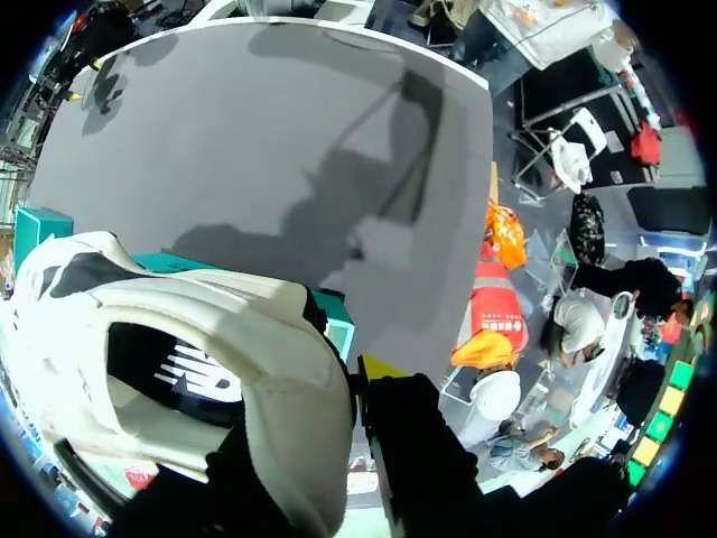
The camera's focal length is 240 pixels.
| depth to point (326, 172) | 39.9 centimeters |
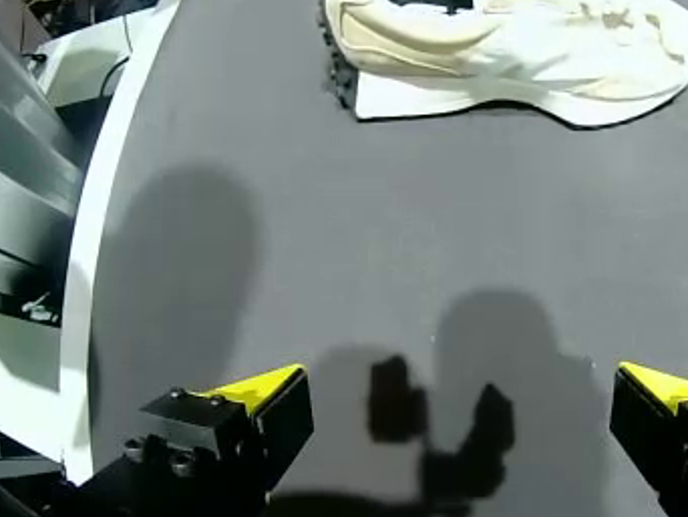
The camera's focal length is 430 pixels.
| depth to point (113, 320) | 28.7 centimeters |
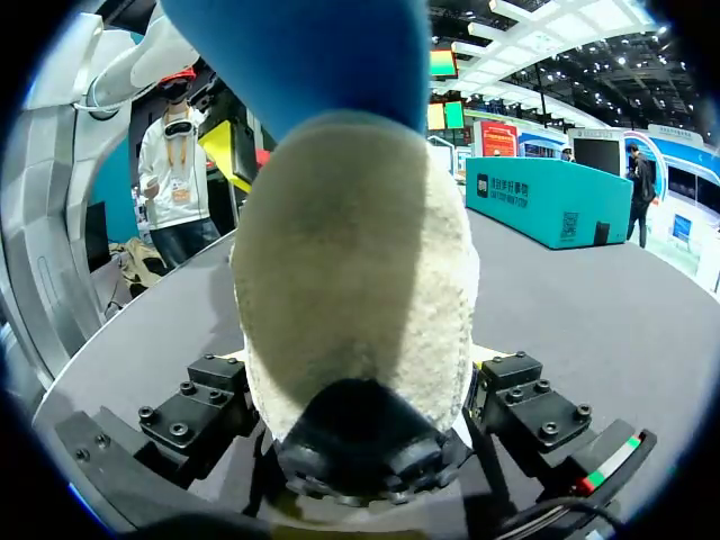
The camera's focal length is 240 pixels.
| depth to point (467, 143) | 600.7 centimeters |
